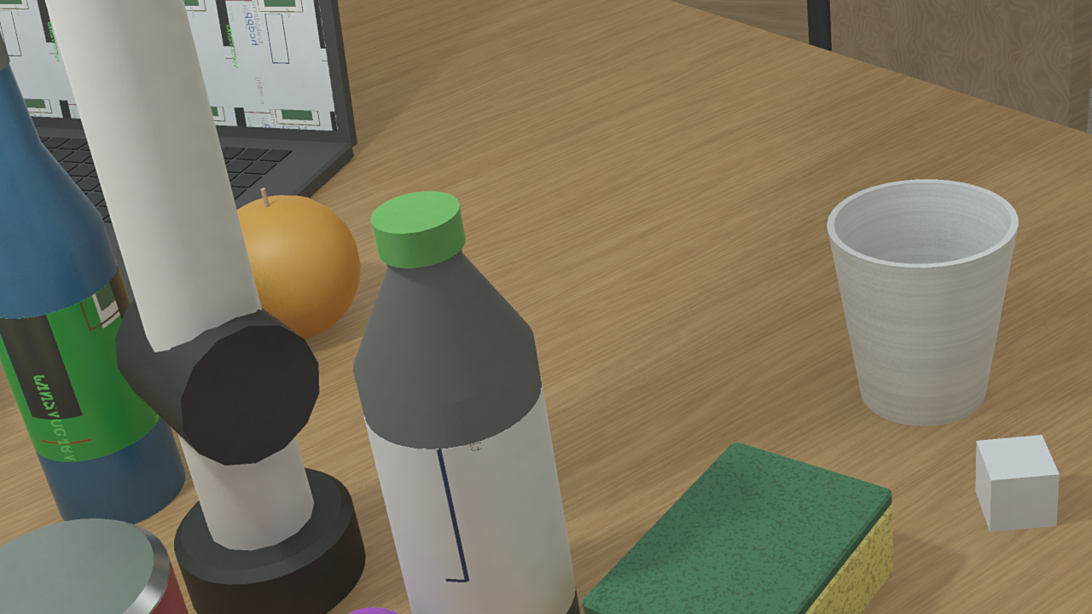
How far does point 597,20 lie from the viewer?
1.160 meters

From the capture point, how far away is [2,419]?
2.512 feet

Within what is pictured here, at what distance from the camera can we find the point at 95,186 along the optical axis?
98.0cm

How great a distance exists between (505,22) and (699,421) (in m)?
0.588

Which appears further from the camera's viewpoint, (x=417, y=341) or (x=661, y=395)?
(x=661, y=395)

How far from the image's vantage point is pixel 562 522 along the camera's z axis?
0.550 metres

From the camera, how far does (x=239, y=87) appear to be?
1003mm

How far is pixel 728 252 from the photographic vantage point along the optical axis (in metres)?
0.812

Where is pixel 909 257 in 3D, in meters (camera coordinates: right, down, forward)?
(0.168, -0.023, 0.678)

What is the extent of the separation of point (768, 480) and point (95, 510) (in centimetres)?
30.6

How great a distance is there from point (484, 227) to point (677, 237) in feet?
0.396

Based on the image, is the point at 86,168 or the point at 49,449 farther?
the point at 86,168

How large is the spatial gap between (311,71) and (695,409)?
16.45 inches

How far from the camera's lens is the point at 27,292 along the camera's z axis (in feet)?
1.988

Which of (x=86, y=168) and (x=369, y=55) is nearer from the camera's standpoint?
(x=86, y=168)

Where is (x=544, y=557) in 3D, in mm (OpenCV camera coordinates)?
(0, 92, 538)

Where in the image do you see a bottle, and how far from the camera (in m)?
[459,425], 0.495 m

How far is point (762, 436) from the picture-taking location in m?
0.664
